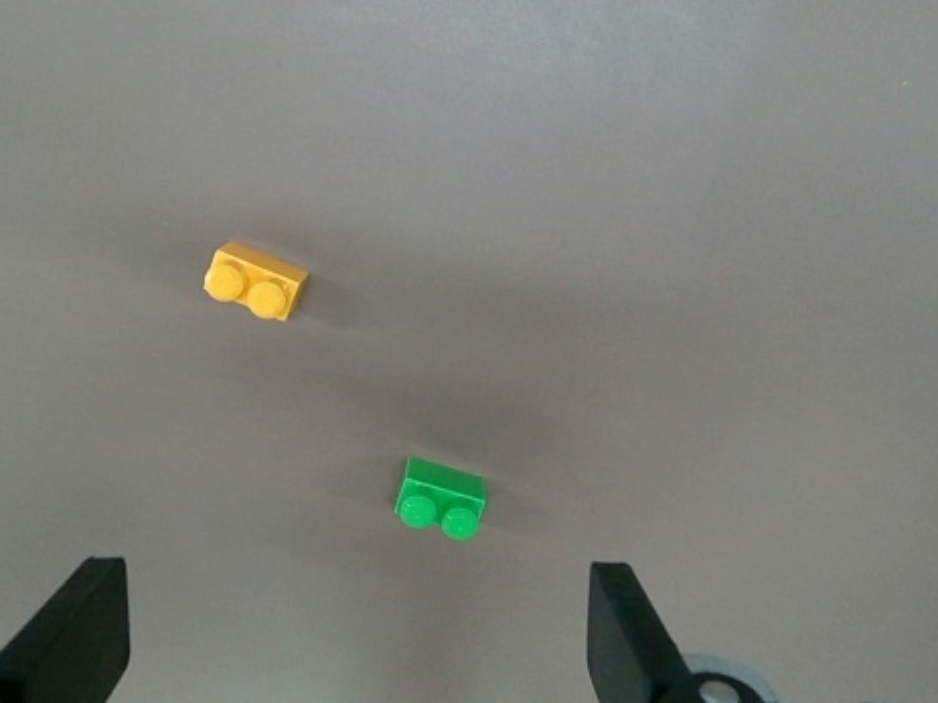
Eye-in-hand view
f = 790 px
Prompt: If a vertical line swept across the image from right to left, which would it hit last: the yellow block at x=246, y=276 or the green brick at x=442, y=497?
[1] the green brick [2] the yellow block
Response: 2

Prompt: Looking at a transparency of this image from its reverse side, is the yellow block at x=246, y=276 to the left or right?
[1] left [2] right
Response: 2

